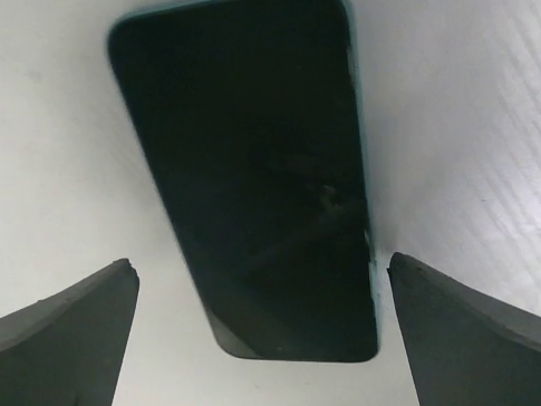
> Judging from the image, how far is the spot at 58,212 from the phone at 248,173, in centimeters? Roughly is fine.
About 9 cm.
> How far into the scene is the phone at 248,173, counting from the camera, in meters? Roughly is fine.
About 0.14 m.
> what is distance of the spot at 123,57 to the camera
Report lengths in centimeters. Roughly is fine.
About 12 cm.
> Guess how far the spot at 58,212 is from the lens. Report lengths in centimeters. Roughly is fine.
About 18 cm.
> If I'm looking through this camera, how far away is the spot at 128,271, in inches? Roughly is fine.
About 6 in.
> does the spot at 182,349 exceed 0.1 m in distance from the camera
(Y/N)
Y.
